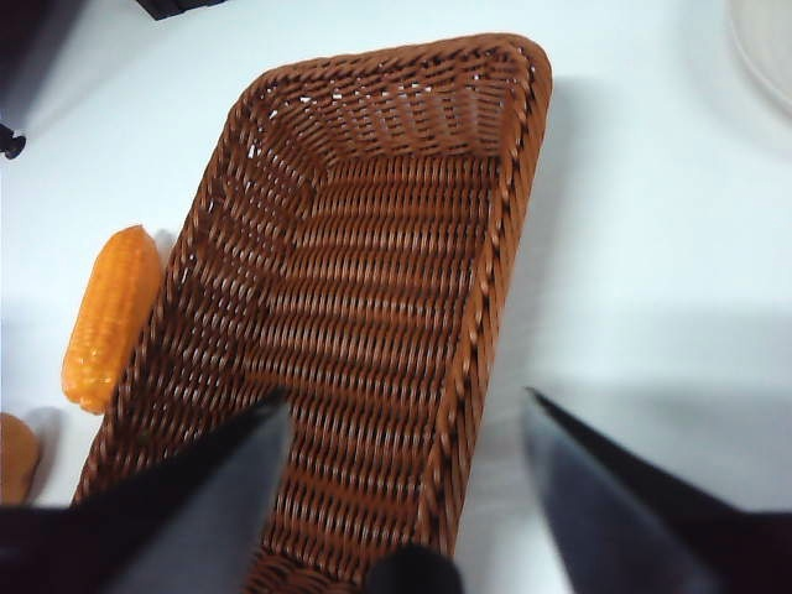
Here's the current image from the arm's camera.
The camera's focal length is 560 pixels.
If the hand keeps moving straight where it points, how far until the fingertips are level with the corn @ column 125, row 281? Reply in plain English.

About 24.2 centimeters along the axis.

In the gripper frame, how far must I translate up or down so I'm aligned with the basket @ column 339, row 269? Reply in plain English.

In the gripper's frame, the vertical correction needed to align with the basket @ column 339, row 269 is 3.6 centimeters down.

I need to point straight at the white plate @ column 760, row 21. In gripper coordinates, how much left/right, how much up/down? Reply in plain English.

Go 17.8 centimeters to the right and 9.9 centimeters up.

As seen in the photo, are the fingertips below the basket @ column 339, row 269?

Yes.

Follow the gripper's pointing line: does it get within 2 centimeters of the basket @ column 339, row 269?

no

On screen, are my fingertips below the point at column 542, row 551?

No.

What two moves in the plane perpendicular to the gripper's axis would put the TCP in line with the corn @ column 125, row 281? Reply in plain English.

In the gripper's frame, pointing the fingers straight at the corn @ column 125, row 281 calls for a shift of 18.4 centimeters to the left and 5.2 centimeters down.

